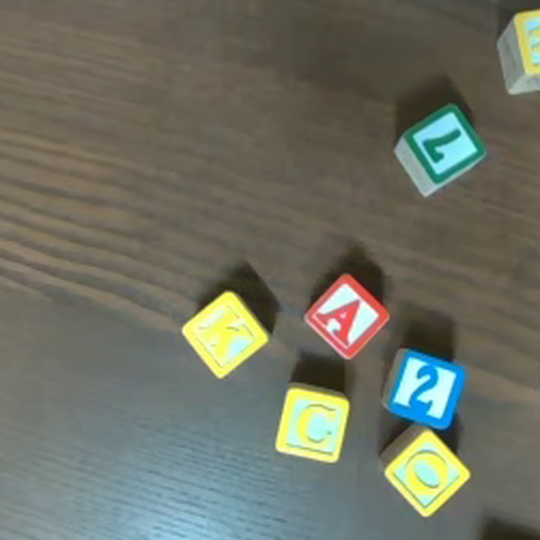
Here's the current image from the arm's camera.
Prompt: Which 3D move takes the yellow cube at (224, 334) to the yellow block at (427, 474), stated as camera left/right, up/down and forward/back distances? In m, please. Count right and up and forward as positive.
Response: 0.093, -0.064, -0.005

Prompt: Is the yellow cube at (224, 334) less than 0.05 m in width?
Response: Yes

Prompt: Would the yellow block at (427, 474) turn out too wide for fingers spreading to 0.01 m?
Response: Yes

